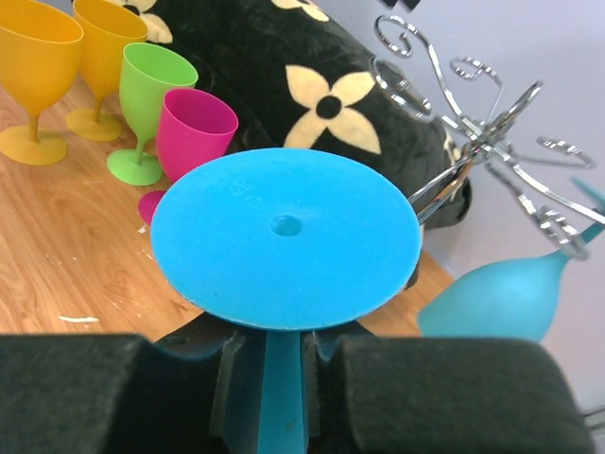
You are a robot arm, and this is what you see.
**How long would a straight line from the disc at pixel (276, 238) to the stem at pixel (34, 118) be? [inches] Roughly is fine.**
19

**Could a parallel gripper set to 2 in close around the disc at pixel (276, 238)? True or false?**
False

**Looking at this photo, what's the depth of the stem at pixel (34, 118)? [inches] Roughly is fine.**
17

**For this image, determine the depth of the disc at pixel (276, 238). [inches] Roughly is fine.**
4

